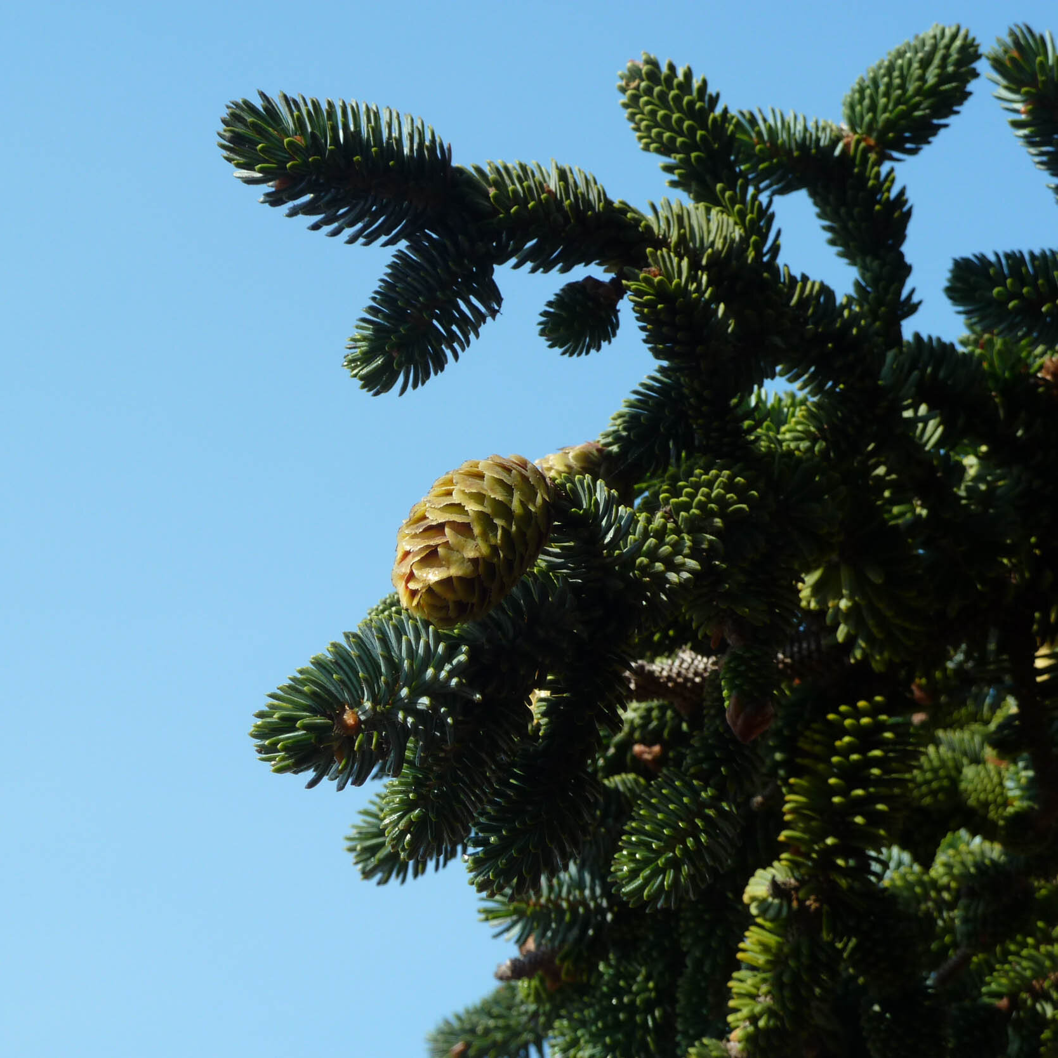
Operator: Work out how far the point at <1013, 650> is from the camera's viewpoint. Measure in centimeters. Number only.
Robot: 101
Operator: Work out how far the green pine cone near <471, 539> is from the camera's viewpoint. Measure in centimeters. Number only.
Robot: 82
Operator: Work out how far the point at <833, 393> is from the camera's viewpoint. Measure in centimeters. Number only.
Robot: 95
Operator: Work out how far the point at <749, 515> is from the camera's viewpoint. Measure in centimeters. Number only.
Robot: 86
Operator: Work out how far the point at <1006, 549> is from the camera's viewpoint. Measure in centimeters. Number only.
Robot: 98
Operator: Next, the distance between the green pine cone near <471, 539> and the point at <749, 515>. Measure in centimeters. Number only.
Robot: 14
